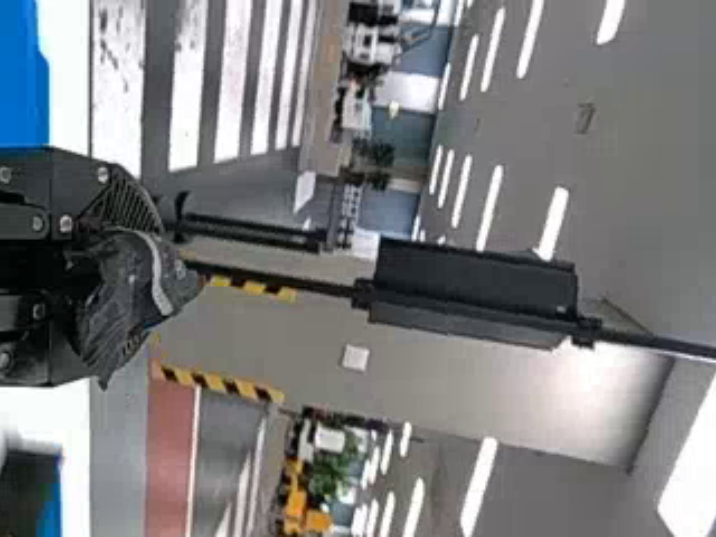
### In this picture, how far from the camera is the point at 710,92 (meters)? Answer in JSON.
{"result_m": 2.61}

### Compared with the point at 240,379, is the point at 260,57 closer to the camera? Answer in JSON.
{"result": false}

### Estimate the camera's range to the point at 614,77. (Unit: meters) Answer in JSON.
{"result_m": 3.73}

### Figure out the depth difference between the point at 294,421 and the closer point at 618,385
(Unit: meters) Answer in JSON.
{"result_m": 6.75}

